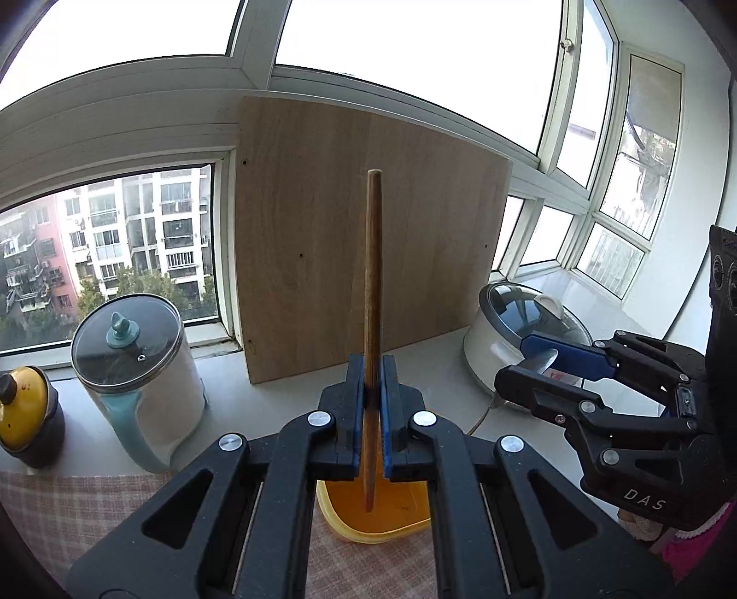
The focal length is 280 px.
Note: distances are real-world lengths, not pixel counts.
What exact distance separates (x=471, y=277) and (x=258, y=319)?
452 mm

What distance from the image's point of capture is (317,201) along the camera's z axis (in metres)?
0.352

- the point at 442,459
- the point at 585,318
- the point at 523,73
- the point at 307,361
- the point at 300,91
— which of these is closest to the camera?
the point at 442,459

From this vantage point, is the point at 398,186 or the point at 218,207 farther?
the point at 398,186

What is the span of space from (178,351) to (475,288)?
1.950ft

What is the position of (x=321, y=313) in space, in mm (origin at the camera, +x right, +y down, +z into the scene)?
(-73, 35, 429)

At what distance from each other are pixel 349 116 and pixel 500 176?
37.1cm

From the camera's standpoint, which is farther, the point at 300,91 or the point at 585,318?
the point at 585,318

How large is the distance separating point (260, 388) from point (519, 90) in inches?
37.66

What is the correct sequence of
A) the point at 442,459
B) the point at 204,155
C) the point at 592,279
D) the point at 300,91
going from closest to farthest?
the point at 442,459
the point at 204,155
the point at 300,91
the point at 592,279

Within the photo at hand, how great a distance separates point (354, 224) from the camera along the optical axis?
1.303 feet

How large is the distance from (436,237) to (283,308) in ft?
0.955

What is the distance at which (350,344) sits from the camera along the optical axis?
490 millimetres

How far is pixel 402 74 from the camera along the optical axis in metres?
0.415

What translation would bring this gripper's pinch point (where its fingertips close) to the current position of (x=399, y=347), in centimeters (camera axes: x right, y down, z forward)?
(6.0, 8.0, 43.4)

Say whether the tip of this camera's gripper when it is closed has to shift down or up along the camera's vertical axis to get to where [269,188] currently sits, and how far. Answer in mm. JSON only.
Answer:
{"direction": "up", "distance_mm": 158}

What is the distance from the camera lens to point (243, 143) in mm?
271

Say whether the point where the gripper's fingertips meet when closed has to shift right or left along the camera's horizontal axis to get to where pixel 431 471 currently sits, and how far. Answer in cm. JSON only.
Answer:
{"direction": "right", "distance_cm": 1.7}

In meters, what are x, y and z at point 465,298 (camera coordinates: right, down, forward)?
(0.219, 0.018, 0.623)

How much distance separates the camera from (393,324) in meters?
0.525

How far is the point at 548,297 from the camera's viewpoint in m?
0.455

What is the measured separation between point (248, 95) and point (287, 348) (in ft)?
1.190

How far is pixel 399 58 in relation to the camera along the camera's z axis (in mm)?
392

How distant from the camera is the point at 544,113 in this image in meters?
0.670

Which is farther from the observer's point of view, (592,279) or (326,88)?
(592,279)

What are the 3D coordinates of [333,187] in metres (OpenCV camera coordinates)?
(-0.047, -0.136, 0.356)

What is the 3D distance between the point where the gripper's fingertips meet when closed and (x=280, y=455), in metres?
0.073
